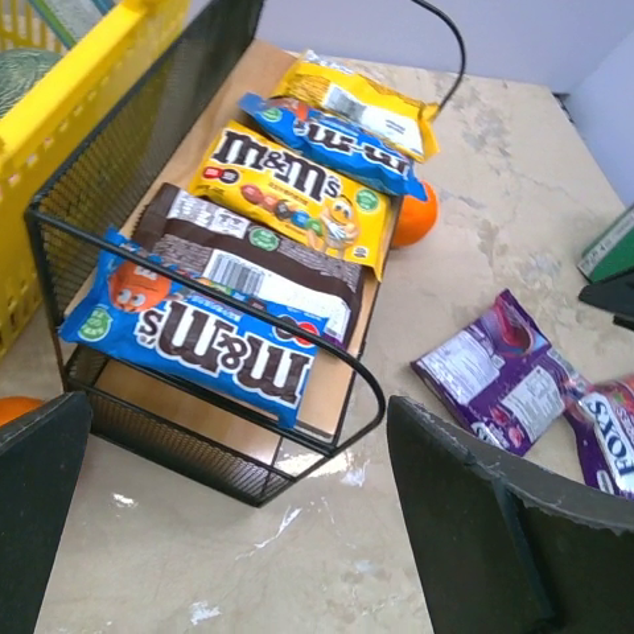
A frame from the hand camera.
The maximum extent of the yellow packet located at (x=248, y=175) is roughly 4.9 inches.
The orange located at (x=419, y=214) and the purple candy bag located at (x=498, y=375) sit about 7.0 inches from each other.
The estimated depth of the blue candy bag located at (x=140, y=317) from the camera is 9.5 inches.
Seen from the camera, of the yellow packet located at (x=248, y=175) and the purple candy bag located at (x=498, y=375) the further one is the purple candy bag.
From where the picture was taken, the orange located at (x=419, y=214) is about 20.3 inches away.
